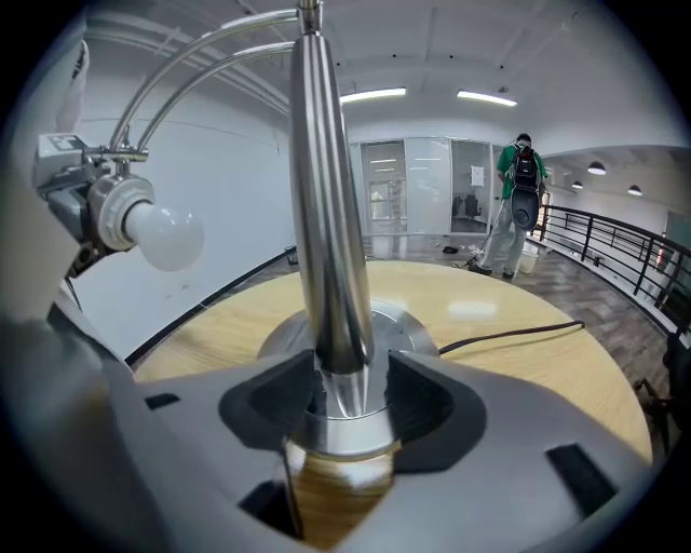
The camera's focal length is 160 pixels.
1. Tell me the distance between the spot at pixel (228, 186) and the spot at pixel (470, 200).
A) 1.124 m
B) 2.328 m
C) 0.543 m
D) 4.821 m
D)
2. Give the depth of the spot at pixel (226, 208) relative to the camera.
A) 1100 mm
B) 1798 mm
B)
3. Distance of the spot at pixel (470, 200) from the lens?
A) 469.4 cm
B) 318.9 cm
B)
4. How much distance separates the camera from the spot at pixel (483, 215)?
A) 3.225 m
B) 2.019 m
A)
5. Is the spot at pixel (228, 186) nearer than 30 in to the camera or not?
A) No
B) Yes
A)
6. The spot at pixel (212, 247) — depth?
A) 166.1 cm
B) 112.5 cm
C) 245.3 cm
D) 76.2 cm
A)
